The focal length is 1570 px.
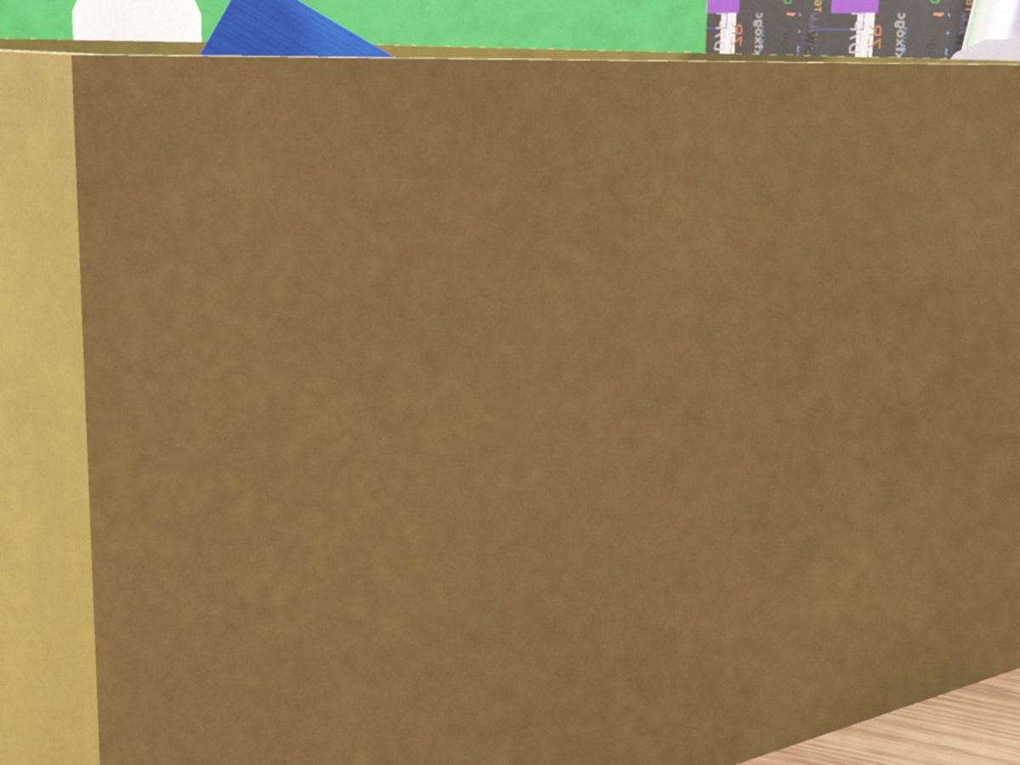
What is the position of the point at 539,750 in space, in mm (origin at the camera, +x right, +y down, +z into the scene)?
(7, 82, 348)

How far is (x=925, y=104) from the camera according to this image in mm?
384

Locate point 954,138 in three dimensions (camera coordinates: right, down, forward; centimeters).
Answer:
(11.1, -6.1, 39.2)

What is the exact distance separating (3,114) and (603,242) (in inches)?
4.83

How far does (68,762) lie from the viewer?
30.0cm

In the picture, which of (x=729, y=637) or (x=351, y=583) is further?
(x=729, y=637)

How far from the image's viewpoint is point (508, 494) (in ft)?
1.083

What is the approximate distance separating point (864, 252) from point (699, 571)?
8.7cm

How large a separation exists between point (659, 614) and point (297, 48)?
24.4 cm

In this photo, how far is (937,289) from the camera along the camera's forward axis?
39.9 centimetres

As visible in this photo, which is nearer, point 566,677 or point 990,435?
point 566,677

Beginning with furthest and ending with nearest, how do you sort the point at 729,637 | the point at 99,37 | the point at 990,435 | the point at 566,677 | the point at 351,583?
the point at 99,37
the point at 990,435
the point at 729,637
the point at 566,677
the point at 351,583

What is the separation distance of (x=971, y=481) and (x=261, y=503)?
0.699 ft

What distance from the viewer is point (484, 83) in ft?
1.009

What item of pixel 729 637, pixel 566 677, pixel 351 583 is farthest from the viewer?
pixel 729 637

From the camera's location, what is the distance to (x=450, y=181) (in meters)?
0.307

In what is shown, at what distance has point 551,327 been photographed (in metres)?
0.328

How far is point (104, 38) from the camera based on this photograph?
3.046 feet

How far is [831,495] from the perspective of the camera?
1.280ft

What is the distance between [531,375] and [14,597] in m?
0.114

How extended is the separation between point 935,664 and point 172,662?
22.6 cm

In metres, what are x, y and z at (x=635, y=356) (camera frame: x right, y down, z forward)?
(0.027, -0.006, 0.344)

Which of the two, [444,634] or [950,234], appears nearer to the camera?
[444,634]
